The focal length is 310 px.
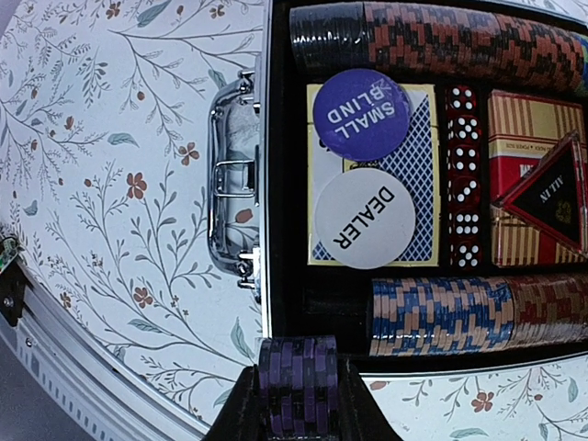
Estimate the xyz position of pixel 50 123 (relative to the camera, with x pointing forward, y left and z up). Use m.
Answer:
(0.210, 0.216, 0.084)

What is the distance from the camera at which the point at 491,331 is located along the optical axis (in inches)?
4.63

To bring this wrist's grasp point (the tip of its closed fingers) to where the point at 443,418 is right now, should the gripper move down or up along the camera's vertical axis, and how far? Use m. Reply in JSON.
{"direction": "down", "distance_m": 0.081}

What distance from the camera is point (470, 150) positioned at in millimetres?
138

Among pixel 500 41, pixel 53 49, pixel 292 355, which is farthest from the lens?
pixel 53 49

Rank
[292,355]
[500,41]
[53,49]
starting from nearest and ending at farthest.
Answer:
1. [292,355]
2. [500,41]
3. [53,49]

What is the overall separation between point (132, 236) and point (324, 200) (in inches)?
5.40

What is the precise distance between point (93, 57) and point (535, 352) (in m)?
0.370

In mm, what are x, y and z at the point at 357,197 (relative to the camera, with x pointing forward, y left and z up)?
(140, -28, 10)

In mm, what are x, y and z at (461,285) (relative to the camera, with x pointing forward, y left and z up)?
(131, -78, -31)

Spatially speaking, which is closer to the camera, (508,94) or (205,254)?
(508,94)

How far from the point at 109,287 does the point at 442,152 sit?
235mm

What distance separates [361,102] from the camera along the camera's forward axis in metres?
0.138

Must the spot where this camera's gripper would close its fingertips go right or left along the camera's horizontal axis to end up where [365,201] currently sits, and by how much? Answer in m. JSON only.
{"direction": "right", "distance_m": 0.030}

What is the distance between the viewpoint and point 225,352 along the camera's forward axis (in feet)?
0.614

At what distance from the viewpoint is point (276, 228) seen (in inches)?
5.56

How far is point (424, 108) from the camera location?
136 millimetres

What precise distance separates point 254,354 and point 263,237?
8.7 centimetres

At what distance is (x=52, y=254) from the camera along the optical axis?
213 millimetres

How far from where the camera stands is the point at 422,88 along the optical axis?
0.445 ft

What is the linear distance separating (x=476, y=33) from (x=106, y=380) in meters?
0.348

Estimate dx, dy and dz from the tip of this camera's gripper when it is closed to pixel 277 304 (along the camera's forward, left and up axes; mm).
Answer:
(49, 10, 12)

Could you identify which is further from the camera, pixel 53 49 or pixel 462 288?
pixel 53 49

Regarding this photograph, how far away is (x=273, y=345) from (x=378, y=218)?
0.075 m

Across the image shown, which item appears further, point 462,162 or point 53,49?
point 53,49

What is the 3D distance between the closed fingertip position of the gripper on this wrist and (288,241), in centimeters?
6.6

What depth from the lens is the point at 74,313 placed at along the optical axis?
0.692 feet
